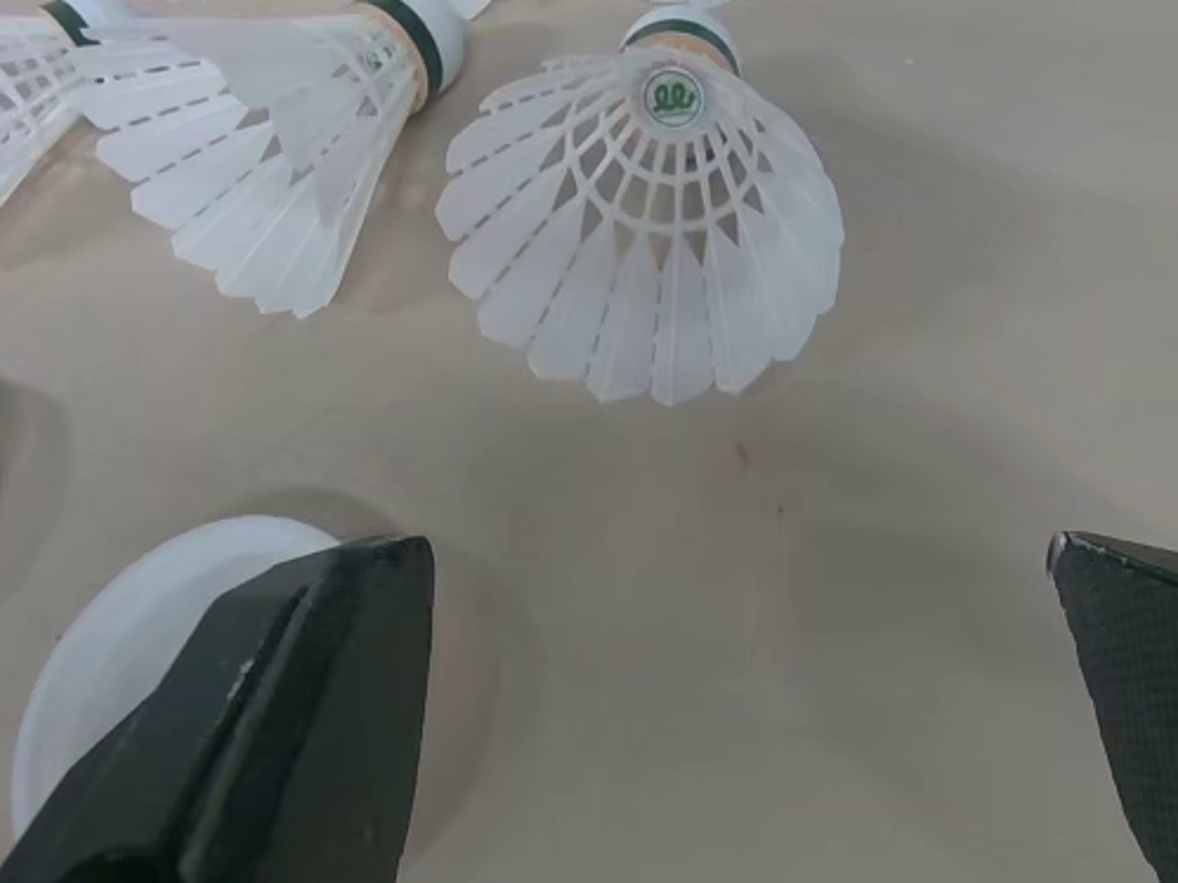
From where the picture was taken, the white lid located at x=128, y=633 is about 0.16 m away.
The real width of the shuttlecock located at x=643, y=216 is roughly 0.07 m.
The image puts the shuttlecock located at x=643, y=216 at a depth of 0.18 m.
